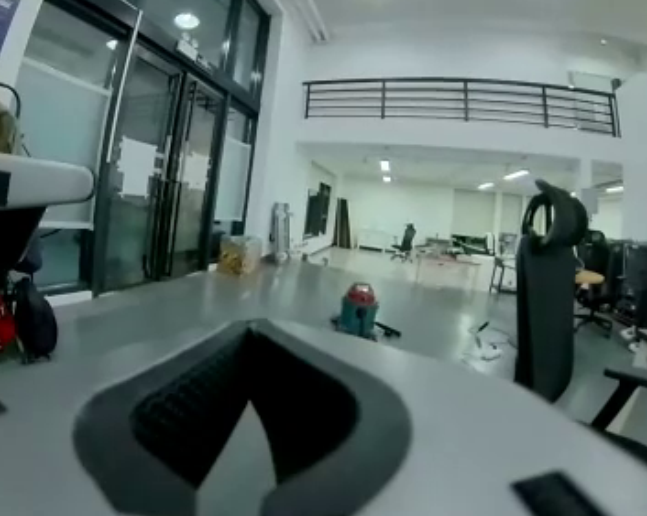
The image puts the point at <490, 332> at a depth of 3.00 m.
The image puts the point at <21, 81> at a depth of 0.92 m.
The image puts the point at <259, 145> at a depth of 4.15 m.
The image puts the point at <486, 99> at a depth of 4.42 m.
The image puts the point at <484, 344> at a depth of 2.67 m.
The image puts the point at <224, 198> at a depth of 3.81 m.
